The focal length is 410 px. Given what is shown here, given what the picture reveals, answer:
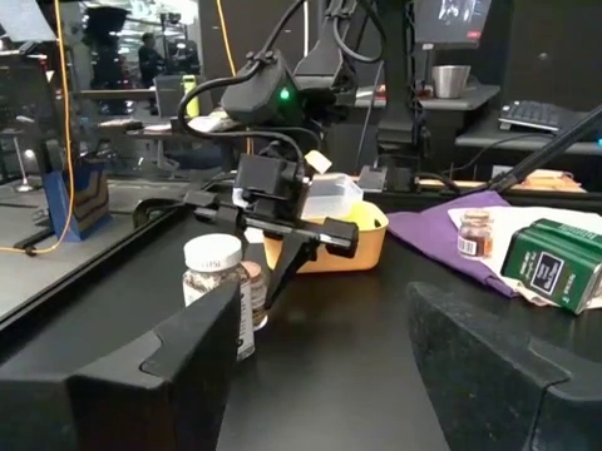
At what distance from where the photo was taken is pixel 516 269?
1.497 ft

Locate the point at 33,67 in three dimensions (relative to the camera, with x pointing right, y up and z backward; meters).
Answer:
(-1.442, 0.855, -2.082)

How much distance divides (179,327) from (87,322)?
384 mm

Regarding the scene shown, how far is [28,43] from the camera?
7.147ft

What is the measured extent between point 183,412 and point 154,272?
46.3 centimetres

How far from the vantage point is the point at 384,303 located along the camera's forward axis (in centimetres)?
44.0

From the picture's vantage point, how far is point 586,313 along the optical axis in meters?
0.42

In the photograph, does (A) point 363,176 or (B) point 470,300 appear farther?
(A) point 363,176

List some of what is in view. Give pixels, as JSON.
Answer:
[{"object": "small cork-topped jar", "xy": [255, 291]}]

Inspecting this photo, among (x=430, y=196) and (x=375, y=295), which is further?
(x=430, y=196)

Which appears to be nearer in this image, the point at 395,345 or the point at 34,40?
the point at 395,345

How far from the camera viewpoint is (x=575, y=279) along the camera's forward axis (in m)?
0.41

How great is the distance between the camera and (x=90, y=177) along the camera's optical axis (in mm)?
2836

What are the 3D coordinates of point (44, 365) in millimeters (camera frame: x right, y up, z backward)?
(-226, -123, -339)

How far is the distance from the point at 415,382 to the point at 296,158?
0.23 m

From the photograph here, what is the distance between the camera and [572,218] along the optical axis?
63.0 cm

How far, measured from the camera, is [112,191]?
3521 millimetres

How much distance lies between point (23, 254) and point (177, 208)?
98.79 inches
